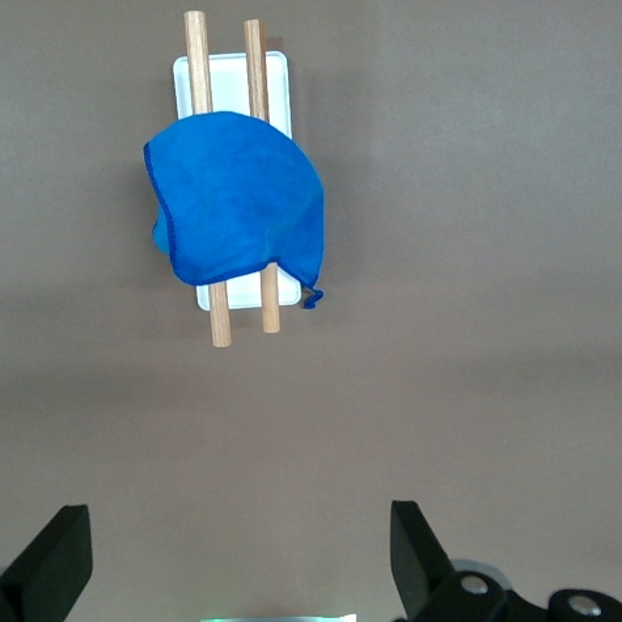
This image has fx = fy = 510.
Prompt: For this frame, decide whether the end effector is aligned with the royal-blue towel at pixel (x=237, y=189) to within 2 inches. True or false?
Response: False.

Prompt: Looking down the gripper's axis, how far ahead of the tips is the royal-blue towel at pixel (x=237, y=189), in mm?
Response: For the fingertips to be even with the royal-blue towel at pixel (x=237, y=189), the arm must advance 194 millimeters.

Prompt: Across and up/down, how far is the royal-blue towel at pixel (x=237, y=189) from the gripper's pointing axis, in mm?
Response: The in-plane displacement from the gripper axis to the royal-blue towel at pixel (x=237, y=189) amounts to 16 millimeters left and 135 millimeters up.

